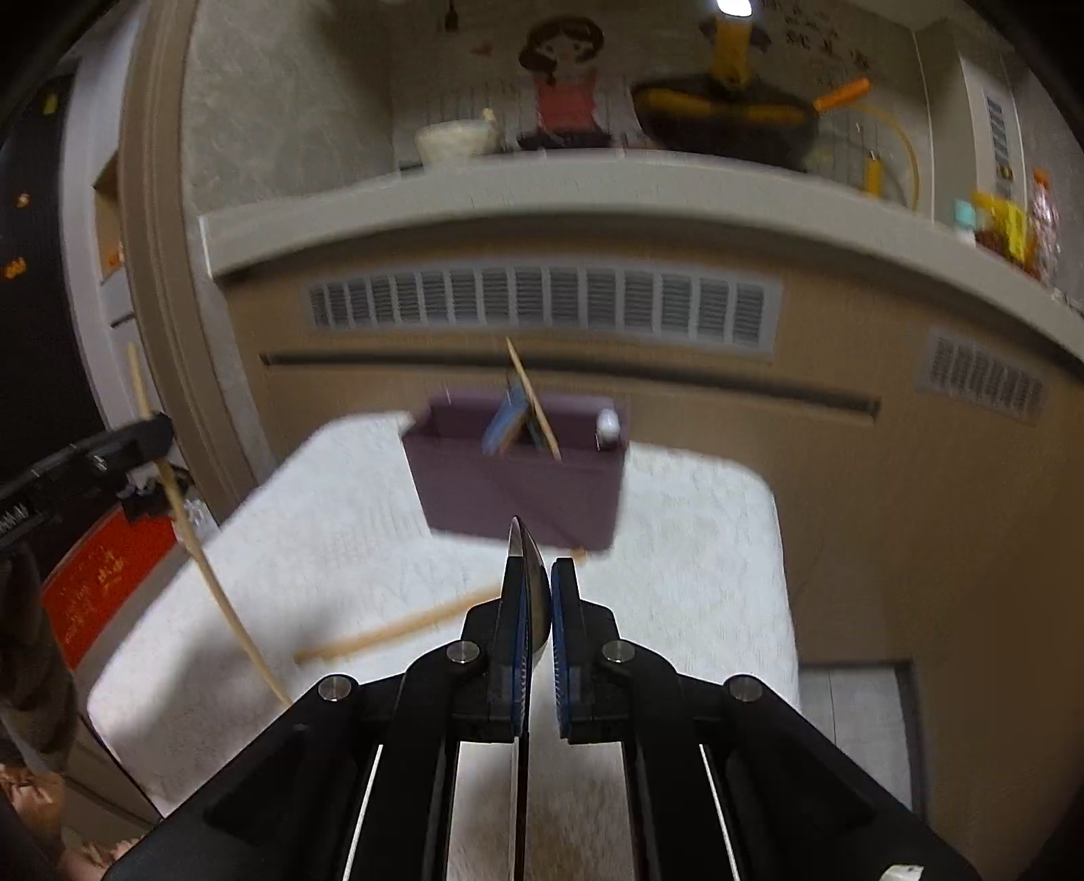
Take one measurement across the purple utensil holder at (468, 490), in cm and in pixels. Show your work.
Physical size: about 17.7 cm
Opposite edges: (406, 456), (622, 476)
Size in pixels = sqrt((622 - 406)^2 + (476 - 456)^2) = 217 px
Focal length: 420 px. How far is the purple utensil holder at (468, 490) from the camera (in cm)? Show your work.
Distance from the camera = focal length * physical size / size in pixels = 420 * 17.7 / 217 = 34.3 cm
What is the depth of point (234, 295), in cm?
51.1
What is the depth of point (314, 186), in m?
0.63
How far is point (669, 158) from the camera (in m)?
0.28
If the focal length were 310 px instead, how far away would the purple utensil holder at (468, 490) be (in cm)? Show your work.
Distance from the camera = focal length * physical size / size in pixels = 310 * 17.7 / 217 = 25.3 cm
